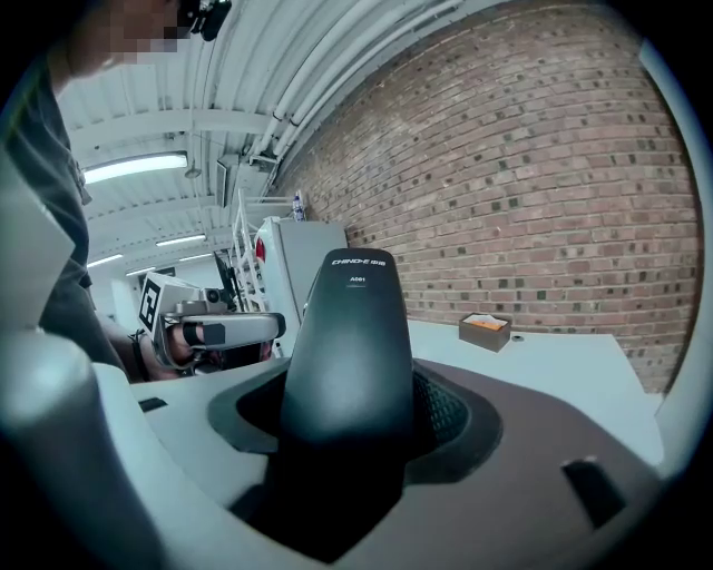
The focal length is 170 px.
<question>So how far away from us is the handset at <352, 345> in this picture? (Unit: cm)</question>
<answer>8.4 cm</answer>
<question>In terms of distance to the camera, which is greater: the point at <358, 158> or the point at <326, 331>?</question>
<answer>the point at <358, 158></answer>
<question>Given 20 cm, is the point at <341, 387> nearer the camera than that?</question>
<answer>yes</answer>
<question>Find the distance between the point at <420, 173> and the camera. (Unit: cm)</question>
<answer>80.2 cm</answer>
<question>The point at <276, 167> — depth? (Unit: cm)</question>
<answer>180.1 cm</answer>
<question>Of the point at <352, 146> and the point at <251, 183>, which has the smaller depth?</question>
<answer>the point at <352, 146></answer>
